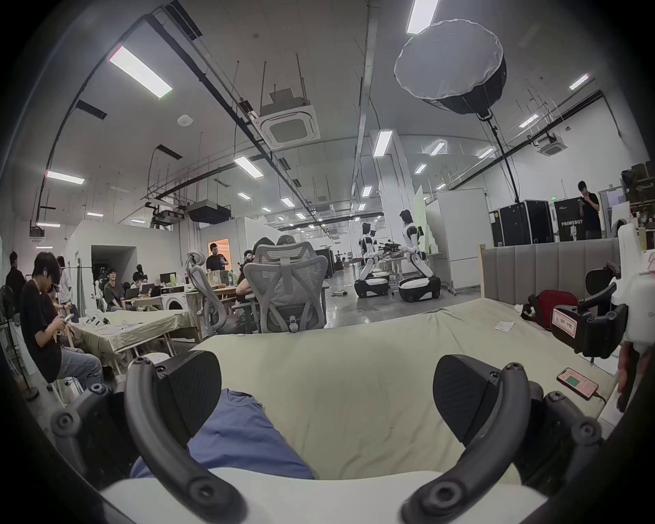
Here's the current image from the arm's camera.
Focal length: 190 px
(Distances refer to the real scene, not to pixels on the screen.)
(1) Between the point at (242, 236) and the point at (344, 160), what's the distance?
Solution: ~481 centimeters
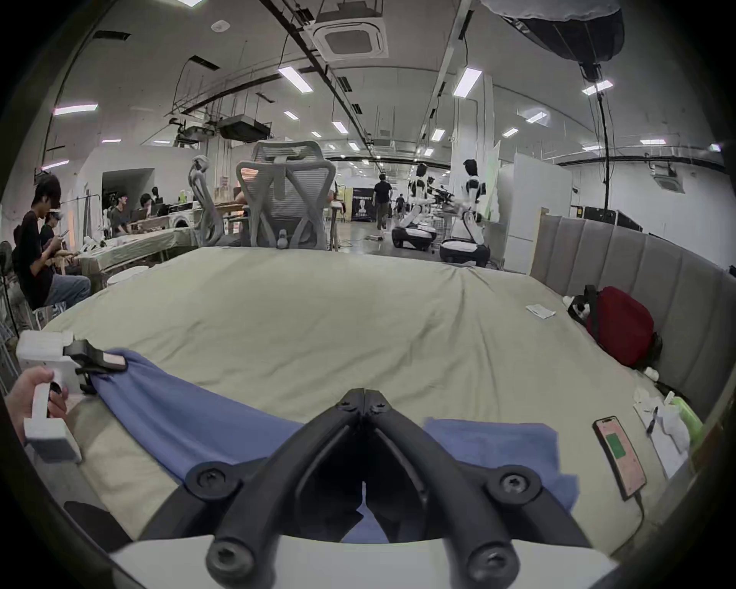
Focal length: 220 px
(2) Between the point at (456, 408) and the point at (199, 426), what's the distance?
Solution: ~33 centimeters
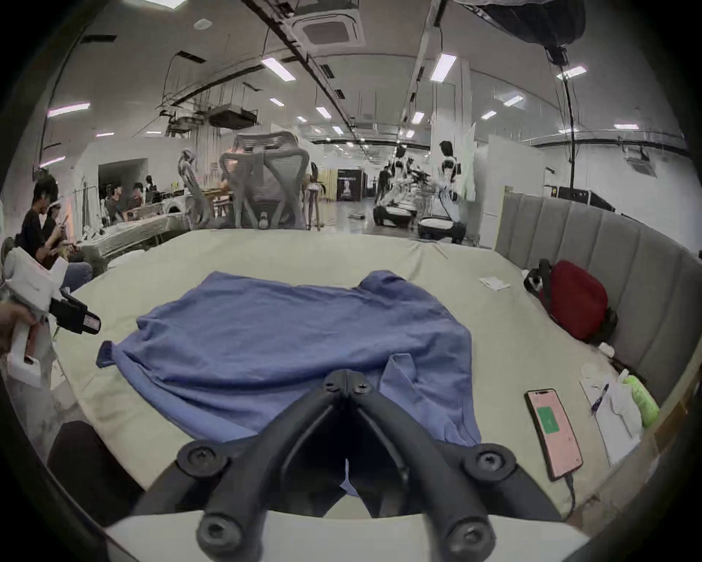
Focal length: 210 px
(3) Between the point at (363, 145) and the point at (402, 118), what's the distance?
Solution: ~175 centimeters
